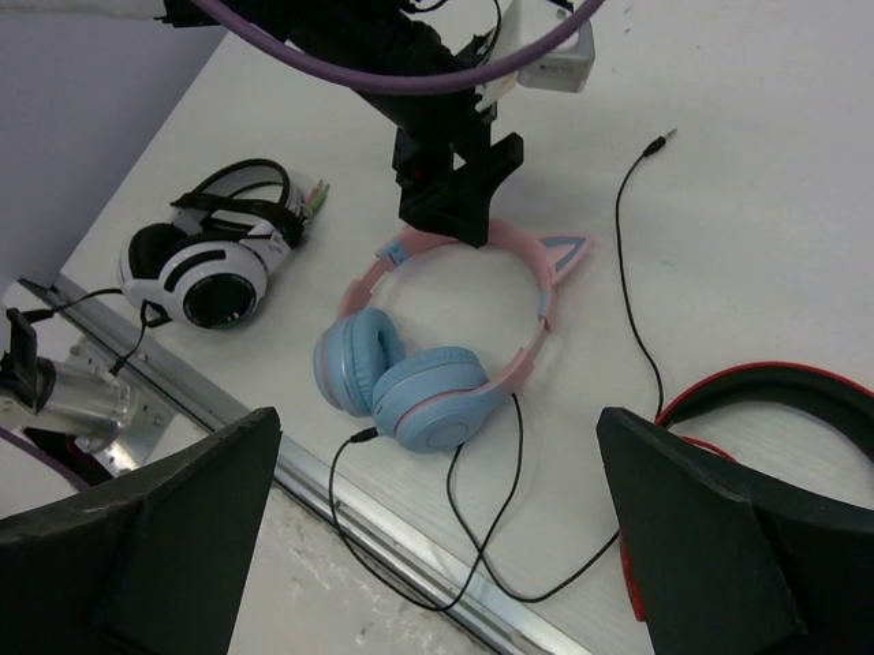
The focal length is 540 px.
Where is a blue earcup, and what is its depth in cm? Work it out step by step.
Location: (359, 347)
Opposite edges: (329, 401), (383, 311)
Apparent size = √((383 − 329)² + (401 − 311)²) = 105 px
True size ≈ 8.5 cm
Depth = focal length × true size / apparent size = 540 × 8.5 / 105 = 43.7 cm
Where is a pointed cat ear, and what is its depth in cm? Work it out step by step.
Location: (566, 249)
Opposite edges: (549, 261), (588, 249)
Apparent size = √((588 − 549)² + (261 − 249)²) = 41 px
True size ≈ 3.1 cm
Depth = focal length × true size / apparent size = 540 × 3.1 / 41 = 40.8 cm
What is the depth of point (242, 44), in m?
0.73
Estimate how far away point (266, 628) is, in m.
0.42
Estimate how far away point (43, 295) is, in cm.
69.5
